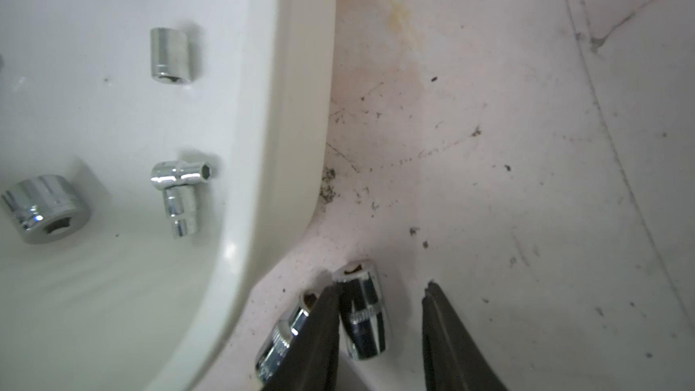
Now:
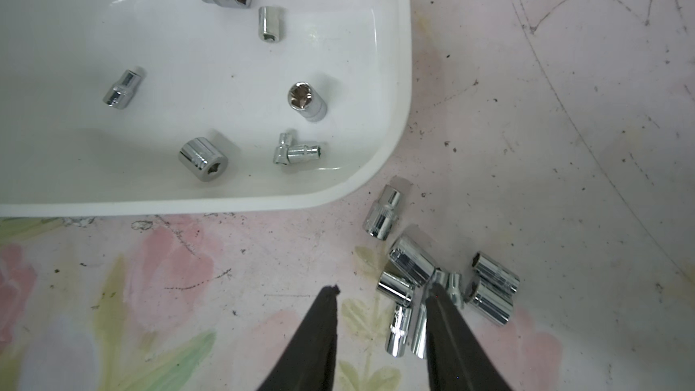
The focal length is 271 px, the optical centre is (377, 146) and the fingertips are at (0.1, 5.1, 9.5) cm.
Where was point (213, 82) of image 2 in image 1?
[81, 86]
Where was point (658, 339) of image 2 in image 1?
out of view
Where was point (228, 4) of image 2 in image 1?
out of view
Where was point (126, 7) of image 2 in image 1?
out of view
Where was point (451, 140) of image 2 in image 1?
[421, 228]
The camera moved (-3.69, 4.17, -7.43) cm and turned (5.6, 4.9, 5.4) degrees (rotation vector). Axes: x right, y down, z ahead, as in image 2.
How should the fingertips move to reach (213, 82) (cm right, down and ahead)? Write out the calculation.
In image 1: (81, 86)
Lens distortion: small
Without the rotation = (81, 86) rotated by (-5.6, -4.9, -5.4) degrees = (26, 140)
Parallax in x = 26 - 213 = -187 px
Pixels from centre = 26 - 377 = -351 px
Depth = (focal length * move right - pixels from centre * move ahead) / parallax = (271 * (-3.69) - (-351) * (-7.43)) / (-187) = (-999.99 - 2607.93) / (-187) = -3607.92 / (-187) = 19.3 cm
Right of the camera ≈ -11.7 cm
Down from the camera ≈ -4.2 cm
From the fingertips = (right, down, depth) - fingertips = (-11.7, -4.2, 19.3) - (0.1, 5.1, 9.5) = (-11.8, -9.3, 9.8) cm
Is that point where the fingertips would close? no
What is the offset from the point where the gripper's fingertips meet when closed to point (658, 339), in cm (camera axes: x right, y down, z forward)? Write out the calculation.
In image 1: out of view, so can't triangulate
Estimated depth ≈ 15.3 cm
Right of the camera ≈ 15.9 cm
Down from the camera ≈ 10.2 cm
From the fingertips = (right, down, depth) - fingertips = (15.9, 10.2, 15.3) - (0.1, 5.1, 9.5) = (15.8, 5.1, 5.8) cm
Is that point where the fingertips would close? no
